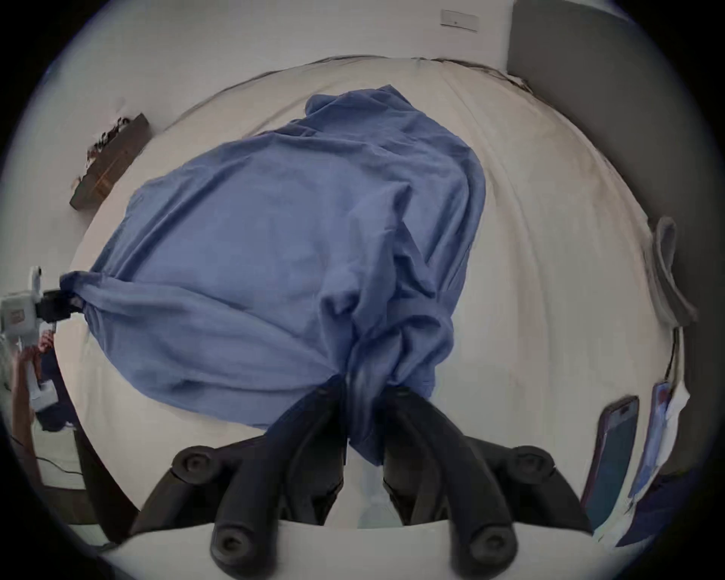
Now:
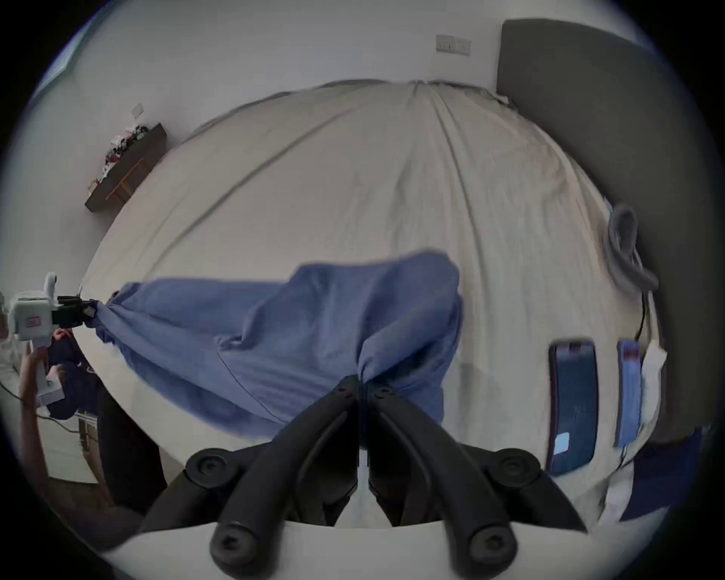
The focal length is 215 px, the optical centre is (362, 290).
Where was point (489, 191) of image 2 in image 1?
[534, 183]
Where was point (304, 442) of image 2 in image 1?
on the gripper
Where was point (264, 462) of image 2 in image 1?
on the gripper
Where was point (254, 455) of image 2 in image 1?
on the gripper
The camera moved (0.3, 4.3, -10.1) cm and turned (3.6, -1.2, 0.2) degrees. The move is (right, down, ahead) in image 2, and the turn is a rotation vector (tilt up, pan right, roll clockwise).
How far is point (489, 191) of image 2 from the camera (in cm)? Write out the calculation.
Same point in image 1: (534, 183)
Lens distortion: too large to triangulate
Depth by eye: about 28.9 cm
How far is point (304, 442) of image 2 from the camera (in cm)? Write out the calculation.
Same point in image 1: it moves with the camera, so can't triangulate
Depth by eye: about 5.8 cm
